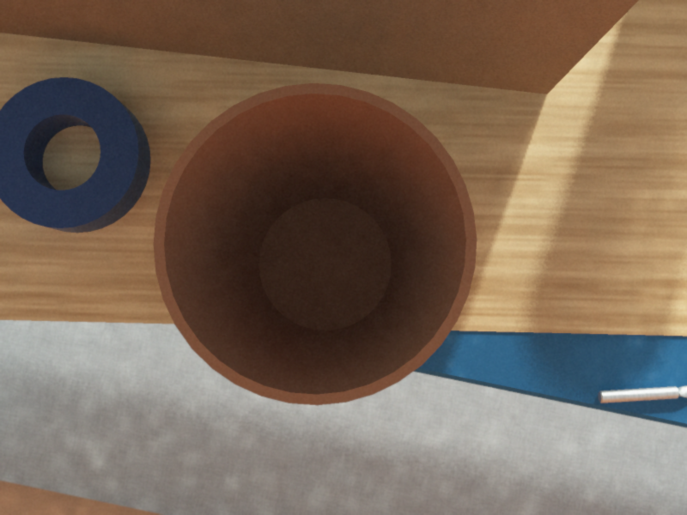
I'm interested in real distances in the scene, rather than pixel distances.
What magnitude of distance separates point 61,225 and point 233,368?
0.14 meters

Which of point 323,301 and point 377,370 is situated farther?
point 323,301

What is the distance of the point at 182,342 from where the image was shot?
101.9 cm

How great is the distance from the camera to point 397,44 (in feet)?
0.92

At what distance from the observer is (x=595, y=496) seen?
1.00m

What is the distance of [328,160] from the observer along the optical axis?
26.1 cm

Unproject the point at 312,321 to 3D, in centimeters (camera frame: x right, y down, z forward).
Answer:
(-1.4, 2.8, 31.0)

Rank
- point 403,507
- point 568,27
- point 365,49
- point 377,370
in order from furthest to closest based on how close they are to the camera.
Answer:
point 403,507 > point 365,49 > point 568,27 > point 377,370

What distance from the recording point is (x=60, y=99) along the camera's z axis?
301 mm

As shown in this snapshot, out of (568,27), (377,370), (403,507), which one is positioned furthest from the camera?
(403,507)

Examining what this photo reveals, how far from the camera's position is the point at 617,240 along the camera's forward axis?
31.6 cm

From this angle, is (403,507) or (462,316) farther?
(403,507)

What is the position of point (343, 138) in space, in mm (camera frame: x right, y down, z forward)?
(0, -39, 237)

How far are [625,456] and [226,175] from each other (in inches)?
37.02

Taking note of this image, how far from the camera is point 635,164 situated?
31.8cm

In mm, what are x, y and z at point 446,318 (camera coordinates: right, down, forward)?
(29, 17, 199)

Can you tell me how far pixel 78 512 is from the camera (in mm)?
943

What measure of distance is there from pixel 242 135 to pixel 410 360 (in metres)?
0.08

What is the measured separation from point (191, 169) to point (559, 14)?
131 millimetres

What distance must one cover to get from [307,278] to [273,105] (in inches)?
4.60

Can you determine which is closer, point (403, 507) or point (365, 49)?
point (365, 49)

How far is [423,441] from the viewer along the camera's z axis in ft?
3.31

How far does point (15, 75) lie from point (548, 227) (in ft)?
0.81
